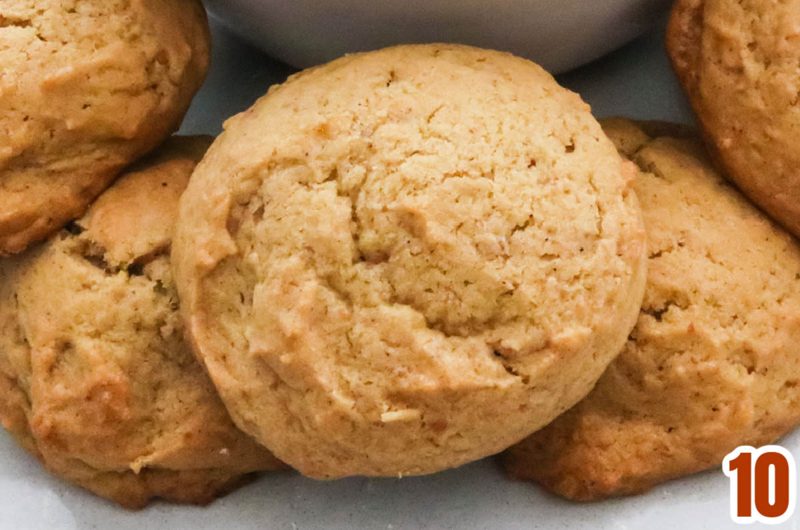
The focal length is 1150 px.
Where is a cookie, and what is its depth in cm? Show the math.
Pixel: (409, 259)
Edge pixels: (192, 339), (633, 173)
Size in pixels = √((633 - 192)² + (339 - 173)²) = 471 px
True size ≈ 6.4 cm
Depth = focal length · true size / size in pixels = 1150 · 6.4 / 471 = 15.6 cm
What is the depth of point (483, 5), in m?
0.18
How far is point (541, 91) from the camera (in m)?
0.17
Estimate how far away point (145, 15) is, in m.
0.17
